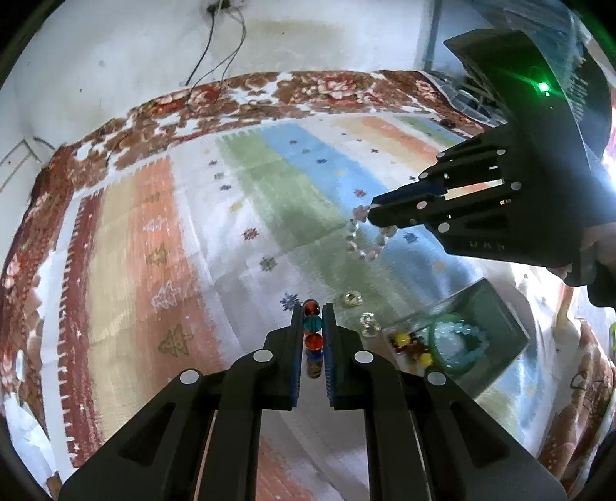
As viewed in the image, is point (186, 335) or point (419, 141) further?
point (419, 141)

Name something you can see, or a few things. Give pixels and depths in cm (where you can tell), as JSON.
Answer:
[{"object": "striped mat", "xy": [246, 216], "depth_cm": 32.8}, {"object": "clear bead bracelet", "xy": [366, 239]}]

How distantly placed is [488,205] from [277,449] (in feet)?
0.751

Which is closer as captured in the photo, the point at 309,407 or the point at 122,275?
the point at 309,407

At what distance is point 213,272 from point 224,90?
0.805 meters

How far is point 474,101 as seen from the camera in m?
0.881

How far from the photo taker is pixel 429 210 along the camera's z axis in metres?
0.128

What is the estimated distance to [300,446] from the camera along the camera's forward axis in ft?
0.490

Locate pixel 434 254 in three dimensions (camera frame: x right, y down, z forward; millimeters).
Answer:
(171, 0, 298)

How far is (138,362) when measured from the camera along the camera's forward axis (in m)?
0.180

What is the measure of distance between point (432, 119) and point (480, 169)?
943mm

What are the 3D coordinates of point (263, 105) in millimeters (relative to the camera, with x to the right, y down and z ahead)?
(-167, -508, 681)

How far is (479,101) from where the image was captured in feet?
2.800

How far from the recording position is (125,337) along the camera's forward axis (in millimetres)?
196

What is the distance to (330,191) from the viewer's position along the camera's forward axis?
1.229 ft

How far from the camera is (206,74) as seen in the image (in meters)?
0.670

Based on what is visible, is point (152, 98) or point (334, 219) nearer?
point (334, 219)
